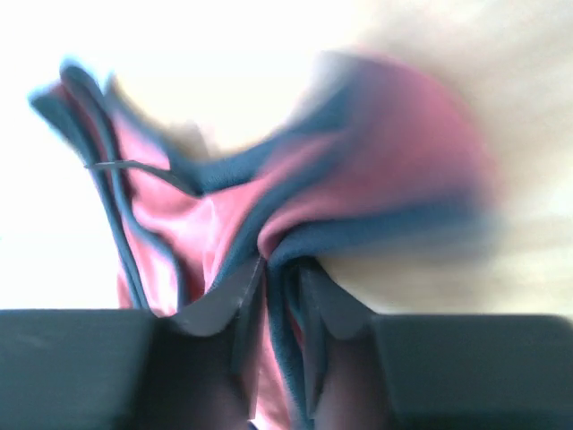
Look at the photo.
Question: If I'm looking through this camera, how far away is the spot at (439, 269) in meters? No need to be exact. Just the number.
Answer: 0.12

Question: Depth reading at the spot at (552, 208) in meters? No need to be exact. Just the number.
Answer: 0.09

Question: Is the separation between the spot at (498, 236) and the camera under 0.04 m? (yes/no)
Answer: no

Question: Is it more than 0.054 m from the camera to the spot at (293, 241)? (yes/no)
Answer: yes

